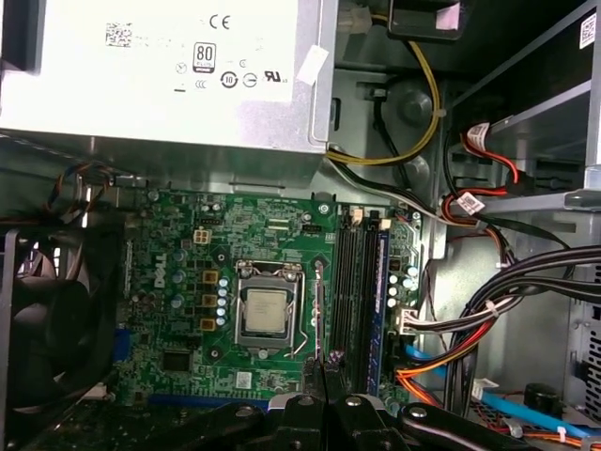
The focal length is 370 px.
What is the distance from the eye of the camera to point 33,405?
172mm

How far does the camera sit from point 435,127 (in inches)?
9.70

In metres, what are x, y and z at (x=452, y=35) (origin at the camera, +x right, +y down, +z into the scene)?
(0.062, -0.080, 0.151)

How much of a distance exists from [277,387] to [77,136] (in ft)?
0.738

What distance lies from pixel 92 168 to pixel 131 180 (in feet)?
0.217

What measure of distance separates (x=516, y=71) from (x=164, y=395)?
326 millimetres

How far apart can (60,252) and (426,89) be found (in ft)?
0.927

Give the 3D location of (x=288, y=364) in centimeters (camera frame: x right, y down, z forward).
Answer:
(-0.9, 10.5, 28.9)

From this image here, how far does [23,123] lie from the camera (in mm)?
143

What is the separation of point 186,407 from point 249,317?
0.081 meters

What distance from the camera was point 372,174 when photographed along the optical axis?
29.8 centimetres

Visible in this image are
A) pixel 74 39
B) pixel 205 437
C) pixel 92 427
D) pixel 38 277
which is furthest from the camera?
pixel 92 427

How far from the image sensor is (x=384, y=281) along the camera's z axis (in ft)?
0.852

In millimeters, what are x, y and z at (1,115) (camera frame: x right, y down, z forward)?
(-116, -44, 143)

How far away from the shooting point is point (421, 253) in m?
0.299

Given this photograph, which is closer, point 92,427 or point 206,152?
point 206,152

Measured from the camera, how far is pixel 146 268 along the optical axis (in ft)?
0.937

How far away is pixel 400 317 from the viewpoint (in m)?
0.270

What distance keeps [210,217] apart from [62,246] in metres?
0.110

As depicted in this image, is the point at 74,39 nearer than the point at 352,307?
Yes

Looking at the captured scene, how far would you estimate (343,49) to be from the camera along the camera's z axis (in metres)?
0.267

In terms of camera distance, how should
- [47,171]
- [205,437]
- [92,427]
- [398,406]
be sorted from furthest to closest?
1. [398,406]
2. [92,427]
3. [47,171]
4. [205,437]

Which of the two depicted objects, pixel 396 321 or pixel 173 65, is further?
pixel 396 321
